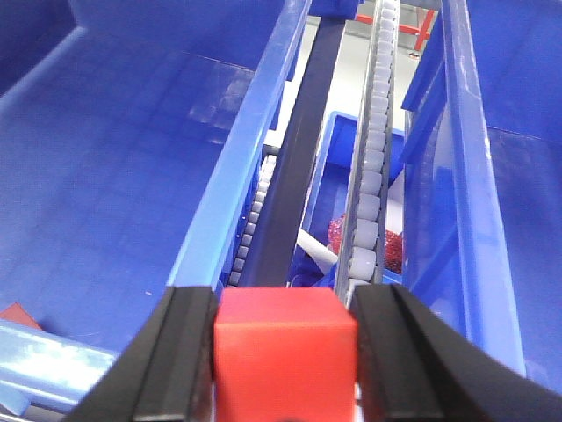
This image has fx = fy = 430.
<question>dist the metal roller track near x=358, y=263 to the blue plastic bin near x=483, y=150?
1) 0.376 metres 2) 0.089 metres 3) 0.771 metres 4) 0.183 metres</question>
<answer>4) 0.183 metres</answer>
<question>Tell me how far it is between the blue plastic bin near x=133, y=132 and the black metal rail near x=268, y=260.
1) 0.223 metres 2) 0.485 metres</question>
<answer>1) 0.223 metres</answer>
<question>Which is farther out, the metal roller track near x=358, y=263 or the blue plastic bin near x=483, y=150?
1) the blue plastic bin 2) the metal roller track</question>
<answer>2) the metal roller track</answer>
